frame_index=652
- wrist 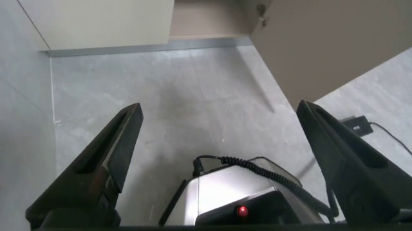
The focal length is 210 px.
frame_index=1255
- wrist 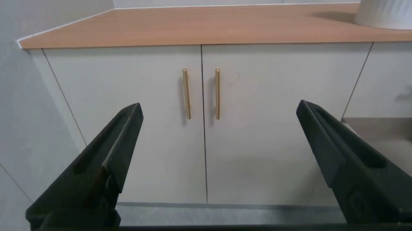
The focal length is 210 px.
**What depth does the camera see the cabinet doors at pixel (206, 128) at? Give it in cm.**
The camera sees the cabinet doors at pixel (206, 128) at a depth of 64.6 cm.

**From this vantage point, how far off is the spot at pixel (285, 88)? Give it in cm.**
Measured from the camera, the spot at pixel (285, 88) is 55.5 cm away.

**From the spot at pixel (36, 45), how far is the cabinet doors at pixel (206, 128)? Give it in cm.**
The spot at pixel (36, 45) and the cabinet doors at pixel (206, 128) sit about 48.6 cm from each other.

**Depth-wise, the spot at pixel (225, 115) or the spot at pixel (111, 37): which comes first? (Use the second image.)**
Between the spot at pixel (225, 115) and the spot at pixel (111, 37), the one more in the foreground is the spot at pixel (111, 37).

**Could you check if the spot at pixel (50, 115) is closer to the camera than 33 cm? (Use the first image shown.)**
No

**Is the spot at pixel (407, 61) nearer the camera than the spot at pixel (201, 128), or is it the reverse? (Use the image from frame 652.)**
In the comparison between the spot at pixel (407, 61) and the spot at pixel (201, 128), the closer to the camera is the spot at pixel (201, 128).

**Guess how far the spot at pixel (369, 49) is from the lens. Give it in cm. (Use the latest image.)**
The depth at the spot at pixel (369, 49) is 48.8 cm.

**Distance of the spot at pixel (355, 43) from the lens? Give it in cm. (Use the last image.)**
The spot at pixel (355, 43) is at a depth of 48.2 cm.

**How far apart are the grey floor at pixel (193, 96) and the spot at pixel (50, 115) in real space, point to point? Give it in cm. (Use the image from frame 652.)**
Measured in 3D, the distance from the grey floor at pixel (193, 96) to the spot at pixel (50, 115) is 52.8 cm.

